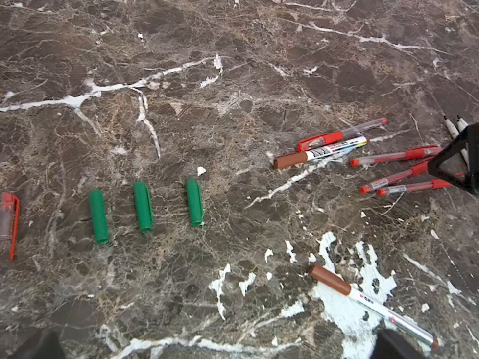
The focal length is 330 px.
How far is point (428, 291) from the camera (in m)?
0.352
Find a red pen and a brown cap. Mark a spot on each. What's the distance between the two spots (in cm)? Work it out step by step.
Red pen: pixel (322, 140), depth ≈ 38.9 cm
Brown cap: pixel (322, 275), depth ≈ 31.4 cm
Gap in the image plane ≈ 12.7 cm
Depth gap = 38.9 - 31.4 = 7.5 cm
Total distance = sqrt(gap in the image plane^2 + depth gap^2) = sqrt(12.7^2 + 7.5^2) = 14.7 cm
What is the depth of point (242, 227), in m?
0.324
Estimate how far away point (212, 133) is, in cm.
36.2
